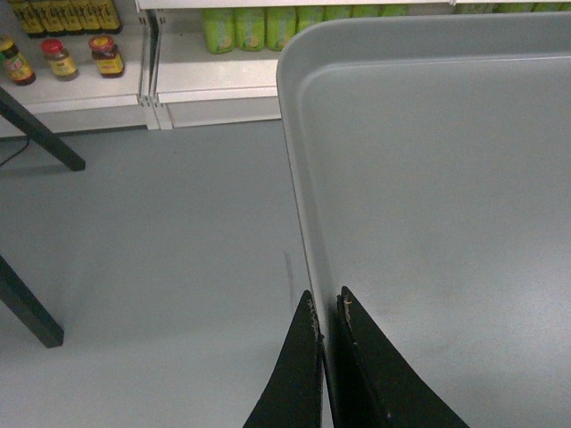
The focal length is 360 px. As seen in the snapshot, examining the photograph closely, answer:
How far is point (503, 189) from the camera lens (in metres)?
0.128

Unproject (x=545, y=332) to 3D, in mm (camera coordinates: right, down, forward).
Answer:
(73, 32, 102)

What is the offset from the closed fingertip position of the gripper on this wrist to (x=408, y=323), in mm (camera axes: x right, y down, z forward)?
(25, 7, 2)

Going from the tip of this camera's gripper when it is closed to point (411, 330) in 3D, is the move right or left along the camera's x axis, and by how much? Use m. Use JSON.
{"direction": "right", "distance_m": 0.025}

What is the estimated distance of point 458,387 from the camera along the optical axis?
94 millimetres

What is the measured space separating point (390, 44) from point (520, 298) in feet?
0.370

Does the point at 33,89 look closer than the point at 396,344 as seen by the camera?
No

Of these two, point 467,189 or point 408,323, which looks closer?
point 408,323

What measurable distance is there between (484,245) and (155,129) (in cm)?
131.6

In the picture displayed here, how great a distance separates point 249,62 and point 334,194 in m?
1.215

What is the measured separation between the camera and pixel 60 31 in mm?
1231

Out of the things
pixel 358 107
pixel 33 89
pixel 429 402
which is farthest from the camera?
pixel 33 89

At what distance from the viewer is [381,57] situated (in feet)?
0.514

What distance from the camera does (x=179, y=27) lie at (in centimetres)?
130.7

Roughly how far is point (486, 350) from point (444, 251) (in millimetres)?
31

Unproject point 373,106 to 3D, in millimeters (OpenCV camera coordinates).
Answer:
(33, -47, 147)

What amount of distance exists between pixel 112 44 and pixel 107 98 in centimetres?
15.9

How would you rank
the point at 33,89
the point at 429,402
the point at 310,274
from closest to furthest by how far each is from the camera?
the point at 429,402 < the point at 310,274 < the point at 33,89

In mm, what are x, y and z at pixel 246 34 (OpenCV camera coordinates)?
(-149, -615, 1183)

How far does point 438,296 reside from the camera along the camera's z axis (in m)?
0.106

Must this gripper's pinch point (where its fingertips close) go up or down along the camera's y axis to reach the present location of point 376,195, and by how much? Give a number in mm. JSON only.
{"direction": "up", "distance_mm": 31}

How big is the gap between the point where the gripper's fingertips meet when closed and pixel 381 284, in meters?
0.020

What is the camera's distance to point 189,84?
3.743ft

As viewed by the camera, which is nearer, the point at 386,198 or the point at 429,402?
the point at 429,402

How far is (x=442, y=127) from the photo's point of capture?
5.62 inches

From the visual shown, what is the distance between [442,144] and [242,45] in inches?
49.15

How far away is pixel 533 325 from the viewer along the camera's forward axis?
0.103 metres
